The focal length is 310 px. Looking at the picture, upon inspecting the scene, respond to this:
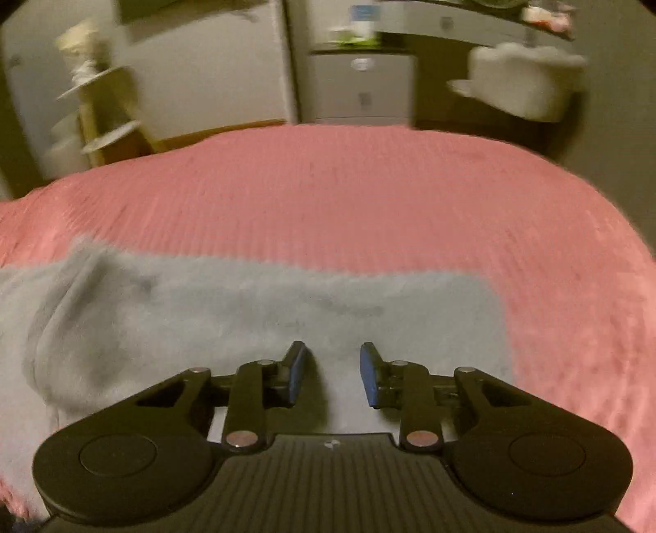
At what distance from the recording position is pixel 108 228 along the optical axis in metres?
0.32

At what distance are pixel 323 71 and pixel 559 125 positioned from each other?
1153mm

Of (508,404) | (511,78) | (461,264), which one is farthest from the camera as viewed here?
(511,78)

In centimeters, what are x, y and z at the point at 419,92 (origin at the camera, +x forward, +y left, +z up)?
(117.1, -39.1, 84.7)

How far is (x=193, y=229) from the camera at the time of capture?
296 millimetres

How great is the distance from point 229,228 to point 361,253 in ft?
0.44

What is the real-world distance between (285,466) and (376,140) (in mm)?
426

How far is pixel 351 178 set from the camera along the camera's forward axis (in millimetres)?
335

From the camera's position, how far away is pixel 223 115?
5.325 ft

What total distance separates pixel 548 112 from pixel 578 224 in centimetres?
103.7

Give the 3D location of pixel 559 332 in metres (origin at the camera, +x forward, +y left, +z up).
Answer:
(0.202, -0.188, -0.045)

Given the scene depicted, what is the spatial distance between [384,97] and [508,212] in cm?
113.8

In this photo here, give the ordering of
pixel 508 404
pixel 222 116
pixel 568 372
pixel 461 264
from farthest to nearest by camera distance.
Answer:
pixel 222 116 → pixel 461 264 → pixel 568 372 → pixel 508 404

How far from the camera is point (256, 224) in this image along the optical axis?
0.962 ft

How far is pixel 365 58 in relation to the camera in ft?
3.42

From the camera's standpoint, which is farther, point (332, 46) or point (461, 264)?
point (332, 46)

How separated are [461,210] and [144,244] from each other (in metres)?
0.34

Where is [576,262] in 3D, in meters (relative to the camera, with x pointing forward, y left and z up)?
(0.247, -0.255, 0.018)

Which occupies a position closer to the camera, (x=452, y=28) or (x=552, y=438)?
(x=552, y=438)

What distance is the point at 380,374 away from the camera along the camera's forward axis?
0.10m

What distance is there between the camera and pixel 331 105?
4.037 ft

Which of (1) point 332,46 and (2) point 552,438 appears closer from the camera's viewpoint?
(2) point 552,438

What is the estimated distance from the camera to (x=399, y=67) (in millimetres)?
1052
